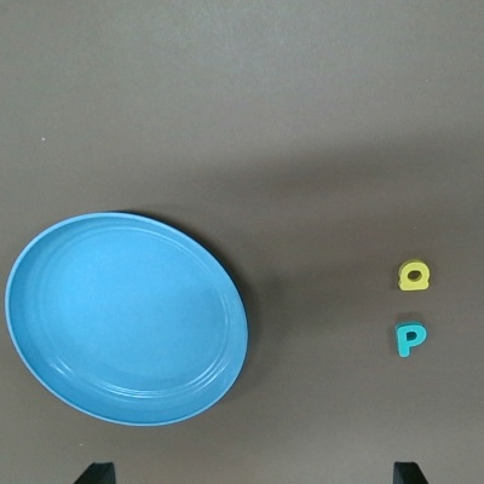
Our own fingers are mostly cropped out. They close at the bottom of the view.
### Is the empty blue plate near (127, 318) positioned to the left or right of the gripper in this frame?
left

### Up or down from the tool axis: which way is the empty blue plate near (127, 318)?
up

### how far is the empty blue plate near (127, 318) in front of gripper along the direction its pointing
240 millimetres

